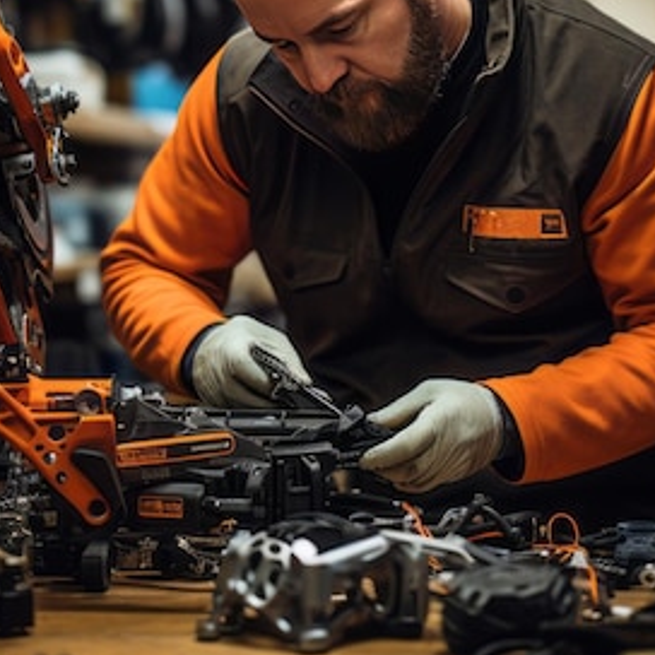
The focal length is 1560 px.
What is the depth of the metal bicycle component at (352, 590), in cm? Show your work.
Edges: (219, 564), (473, 562)
Physical size ≈ 15.3 cm
Apparent size = sqrt((473 - 219)^2 + (564 - 562)^2) = 254 px
Distance = focal length * physical size / apparent size = 1560 * 15.3 / 254 = 94.0 cm
